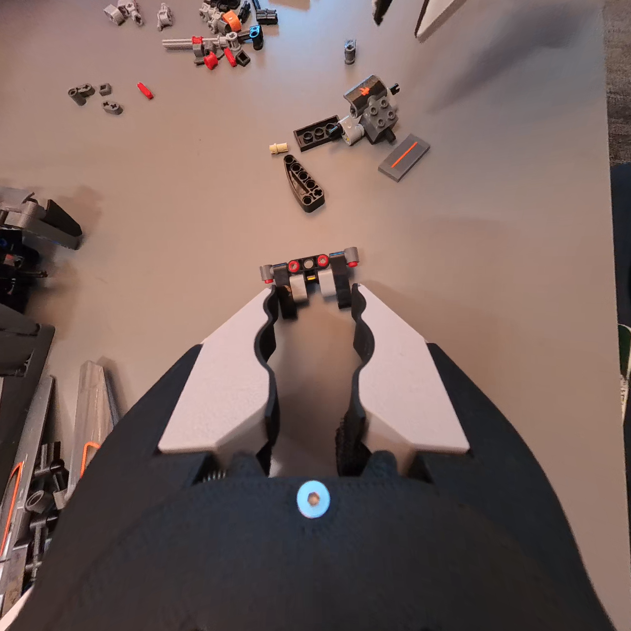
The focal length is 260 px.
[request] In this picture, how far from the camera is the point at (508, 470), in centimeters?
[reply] Along the camera's viewing axis, the point at (508, 470) is 5.7 centimeters out.
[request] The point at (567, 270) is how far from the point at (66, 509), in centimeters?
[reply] As the crow flies, the point at (66, 509) to the point at (567, 270) is 21.7 centimeters.
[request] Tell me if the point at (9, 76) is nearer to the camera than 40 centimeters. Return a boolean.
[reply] True
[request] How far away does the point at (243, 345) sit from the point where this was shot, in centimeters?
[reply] The distance between the lens and the point at (243, 345) is 9.2 centimeters.
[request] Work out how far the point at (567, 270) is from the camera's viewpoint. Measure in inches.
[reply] The point at (567, 270) is at a depth of 5.7 inches.
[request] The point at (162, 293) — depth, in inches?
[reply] The point at (162, 293) has a depth from the camera of 6.5 inches.
